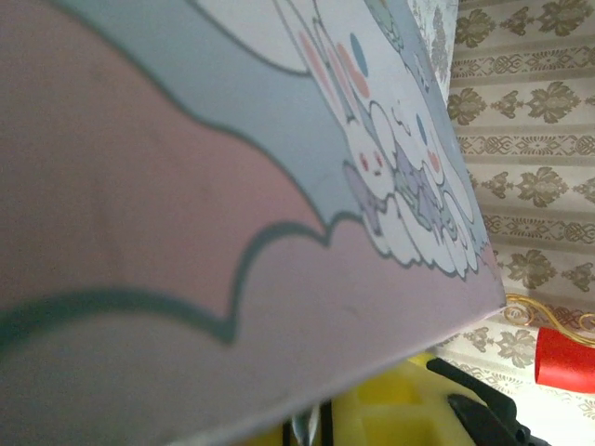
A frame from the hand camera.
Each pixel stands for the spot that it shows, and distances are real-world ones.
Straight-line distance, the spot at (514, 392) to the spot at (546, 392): 46 mm.
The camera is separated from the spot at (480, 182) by 654 mm.
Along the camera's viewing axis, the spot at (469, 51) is 662 mm out.
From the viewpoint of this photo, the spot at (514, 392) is 619 mm away.
